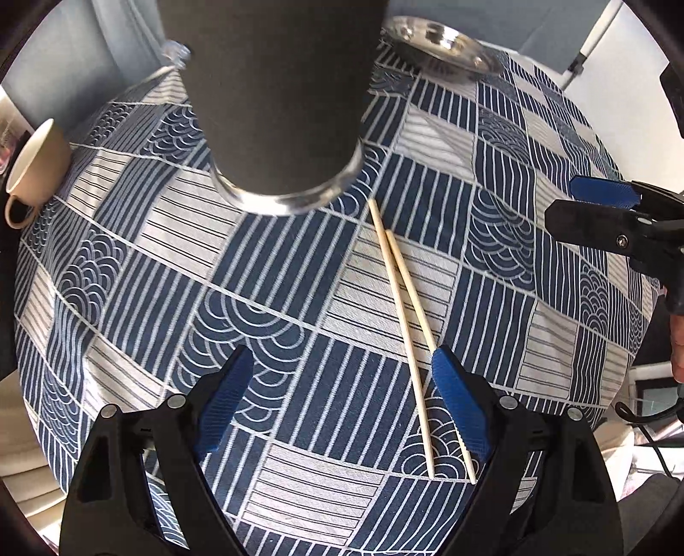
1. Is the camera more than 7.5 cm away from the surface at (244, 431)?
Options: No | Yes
Yes
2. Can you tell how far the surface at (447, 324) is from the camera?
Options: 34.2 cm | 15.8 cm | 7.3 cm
15.8 cm
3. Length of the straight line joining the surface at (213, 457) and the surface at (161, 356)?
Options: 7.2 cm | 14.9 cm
7.2 cm
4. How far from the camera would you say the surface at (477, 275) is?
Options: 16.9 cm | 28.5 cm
16.9 cm
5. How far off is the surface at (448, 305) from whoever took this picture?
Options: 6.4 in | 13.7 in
6.4 in
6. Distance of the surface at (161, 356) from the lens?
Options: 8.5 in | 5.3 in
5.3 in
